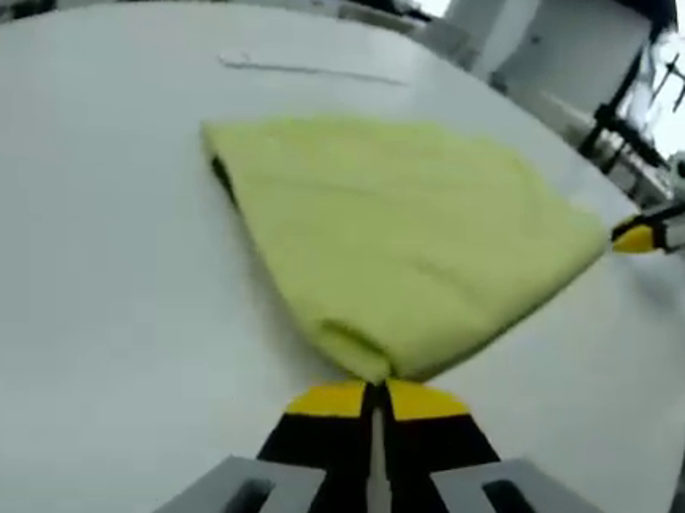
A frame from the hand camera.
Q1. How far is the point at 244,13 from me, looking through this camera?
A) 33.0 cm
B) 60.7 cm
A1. B

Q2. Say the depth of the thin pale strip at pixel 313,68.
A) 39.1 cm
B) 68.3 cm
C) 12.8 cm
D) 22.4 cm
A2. A

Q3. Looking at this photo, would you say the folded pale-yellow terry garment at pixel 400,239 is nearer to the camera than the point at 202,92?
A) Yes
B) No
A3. A

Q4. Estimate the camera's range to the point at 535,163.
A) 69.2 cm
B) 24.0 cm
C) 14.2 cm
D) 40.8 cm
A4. D

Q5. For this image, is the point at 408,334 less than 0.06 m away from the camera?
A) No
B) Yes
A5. A

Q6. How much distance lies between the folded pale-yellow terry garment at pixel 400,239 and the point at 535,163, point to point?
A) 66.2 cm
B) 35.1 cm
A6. B

